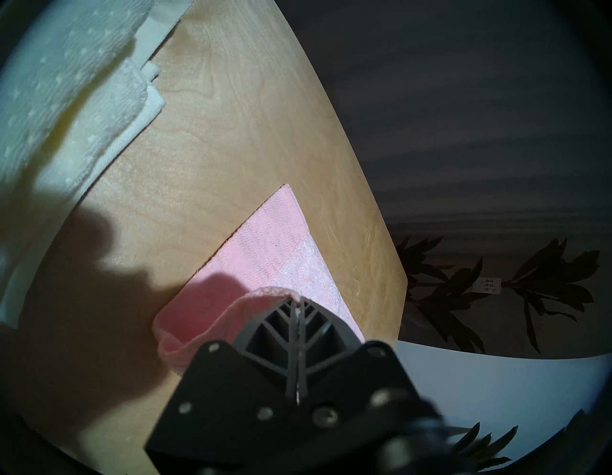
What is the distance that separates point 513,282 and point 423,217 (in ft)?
1.699

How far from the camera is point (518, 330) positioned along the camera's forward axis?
0.870m

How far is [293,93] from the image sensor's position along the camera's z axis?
246mm

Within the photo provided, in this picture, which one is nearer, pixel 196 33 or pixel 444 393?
pixel 196 33

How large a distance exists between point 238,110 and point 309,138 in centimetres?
10.5

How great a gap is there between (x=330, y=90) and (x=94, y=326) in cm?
94.2

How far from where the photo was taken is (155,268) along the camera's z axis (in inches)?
5.39

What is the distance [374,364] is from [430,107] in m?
0.904

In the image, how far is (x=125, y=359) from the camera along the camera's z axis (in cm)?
11.8

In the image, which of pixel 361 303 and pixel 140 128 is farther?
pixel 361 303

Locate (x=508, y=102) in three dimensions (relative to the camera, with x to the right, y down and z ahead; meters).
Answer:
(0.651, -0.421, 0.584)

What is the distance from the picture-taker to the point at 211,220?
0.168m

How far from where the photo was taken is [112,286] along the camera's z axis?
0.116 meters

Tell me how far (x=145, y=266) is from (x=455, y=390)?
0.870 m

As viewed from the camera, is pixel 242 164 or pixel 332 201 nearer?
pixel 242 164

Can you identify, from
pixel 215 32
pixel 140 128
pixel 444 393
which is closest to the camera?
pixel 140 128

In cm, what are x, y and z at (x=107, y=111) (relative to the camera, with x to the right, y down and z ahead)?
(-8.9, -5.7, 8.9)

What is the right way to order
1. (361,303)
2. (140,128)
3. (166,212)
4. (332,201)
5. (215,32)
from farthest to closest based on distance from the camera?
1. (361,303)
2. (332,201)
3. (215,32)
4. (166,212)
5. (140,128)

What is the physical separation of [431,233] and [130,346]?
4.463ft

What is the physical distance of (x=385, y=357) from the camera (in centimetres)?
6.8

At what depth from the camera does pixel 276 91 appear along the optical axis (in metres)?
0.223

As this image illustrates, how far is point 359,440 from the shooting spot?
0.143ft

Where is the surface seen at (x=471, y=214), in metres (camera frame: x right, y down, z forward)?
(0.796, -0.100, 1.014)
